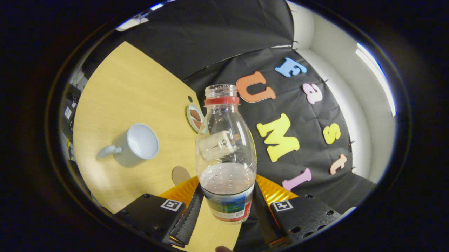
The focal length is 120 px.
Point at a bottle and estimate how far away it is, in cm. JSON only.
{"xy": [226, 159], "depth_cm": 9.1}
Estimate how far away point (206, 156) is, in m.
0.094
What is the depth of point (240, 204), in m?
0.093
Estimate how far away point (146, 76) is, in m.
0.434
